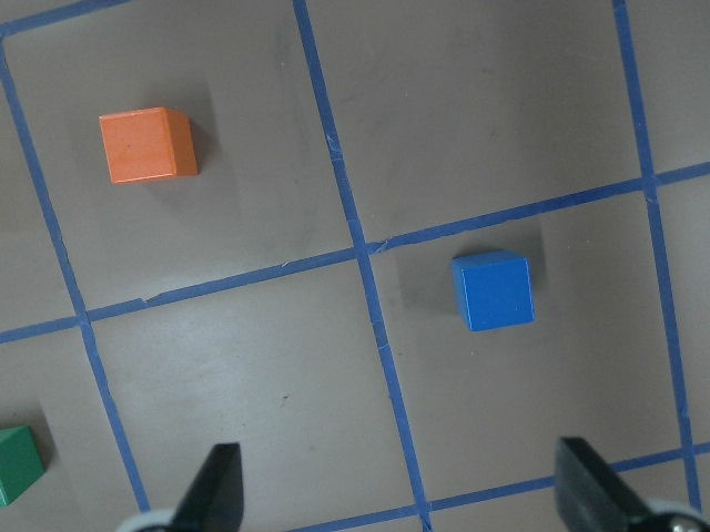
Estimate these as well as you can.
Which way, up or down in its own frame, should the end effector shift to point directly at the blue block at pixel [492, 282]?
For pointing at the blue block at pixel [492, 282], the required vertical shift in gripper coordinates is up.
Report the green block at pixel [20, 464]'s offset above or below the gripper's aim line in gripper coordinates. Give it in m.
In gripper coordinates, the vertical correction needed to align with the green block at pixel [20, 464] is 0.139 meters down.
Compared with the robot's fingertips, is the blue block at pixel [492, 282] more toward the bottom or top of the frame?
The blue block at pixel [492, 282] is nearer the top of the frame than the robot's fingertips.
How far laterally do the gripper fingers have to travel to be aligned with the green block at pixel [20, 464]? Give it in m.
Best guess: 0.304 meters to the left.
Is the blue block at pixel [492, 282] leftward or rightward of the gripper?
Right, as far as I can tell.
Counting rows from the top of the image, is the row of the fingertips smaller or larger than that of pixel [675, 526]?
The row number is smaller for the fingertips.
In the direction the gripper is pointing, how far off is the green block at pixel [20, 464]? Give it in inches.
The green block at pixel [20, 464] is 10.6 inches ahead.
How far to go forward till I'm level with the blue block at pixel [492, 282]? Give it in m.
The blue block at pixel [492, 282] is 0.221 meters ahead.
